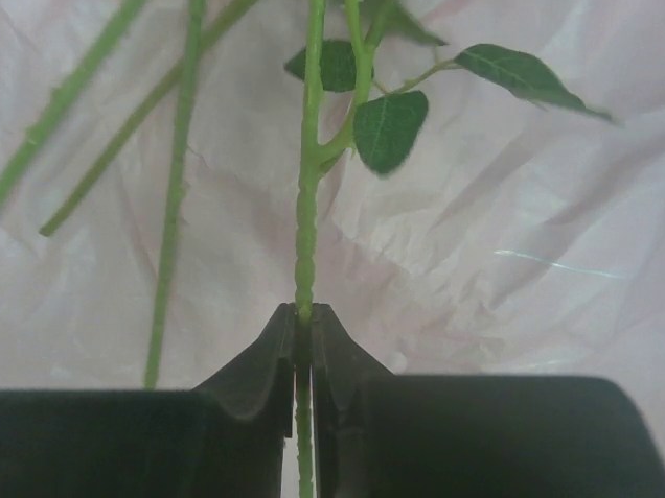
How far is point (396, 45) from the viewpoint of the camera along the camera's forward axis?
0.541 feet

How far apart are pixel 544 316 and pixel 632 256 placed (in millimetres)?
42

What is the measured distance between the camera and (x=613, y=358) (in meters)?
0.218

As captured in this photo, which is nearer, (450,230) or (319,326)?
(319,326)

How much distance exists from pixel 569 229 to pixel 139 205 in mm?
174

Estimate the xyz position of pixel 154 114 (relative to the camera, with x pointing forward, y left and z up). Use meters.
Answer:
(0.169, 0.068, 0.051)

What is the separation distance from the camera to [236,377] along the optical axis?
83mm

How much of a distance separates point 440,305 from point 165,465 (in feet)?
0.611

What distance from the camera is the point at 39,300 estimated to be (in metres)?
0.197

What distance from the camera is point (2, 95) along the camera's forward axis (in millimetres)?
162

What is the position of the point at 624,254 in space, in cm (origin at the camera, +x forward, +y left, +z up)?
(18.6, -11.7, -0.2)

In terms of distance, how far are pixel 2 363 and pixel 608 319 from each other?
0.923ft

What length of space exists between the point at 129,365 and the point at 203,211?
0.090 m

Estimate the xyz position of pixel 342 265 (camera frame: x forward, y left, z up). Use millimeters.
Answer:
(198, -4, -7)

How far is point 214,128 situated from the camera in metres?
0.173

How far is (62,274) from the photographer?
0.634 ft

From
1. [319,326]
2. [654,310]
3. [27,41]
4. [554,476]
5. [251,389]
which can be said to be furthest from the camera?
[654,310]

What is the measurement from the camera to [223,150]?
17.6cm

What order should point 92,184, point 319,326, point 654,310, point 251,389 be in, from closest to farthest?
point 251,389
point 319,326
point 92,184
point 654,310

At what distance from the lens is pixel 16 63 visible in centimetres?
15.8

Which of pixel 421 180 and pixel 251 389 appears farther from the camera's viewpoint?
pixel 421 180

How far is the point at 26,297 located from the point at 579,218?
23.8 cm

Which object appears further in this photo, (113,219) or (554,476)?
(113,219)
